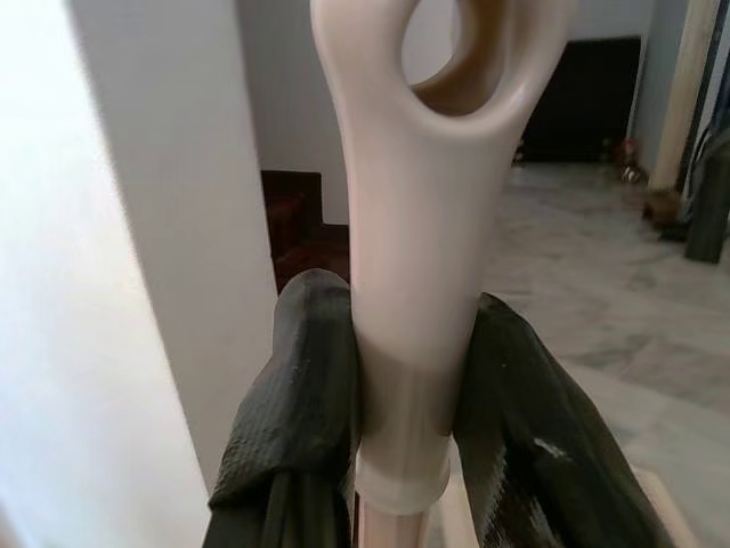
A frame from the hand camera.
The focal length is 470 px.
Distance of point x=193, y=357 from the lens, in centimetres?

The camera is 34.1 cm from point x=193, y=357.

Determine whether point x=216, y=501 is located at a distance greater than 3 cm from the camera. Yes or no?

yes

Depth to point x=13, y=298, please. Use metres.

I'd estimate 0.327 m.

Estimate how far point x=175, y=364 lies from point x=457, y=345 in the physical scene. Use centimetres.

It's about 29.8 cm.

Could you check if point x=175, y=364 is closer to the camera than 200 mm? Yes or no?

no

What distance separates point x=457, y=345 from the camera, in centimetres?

7.2 cm.

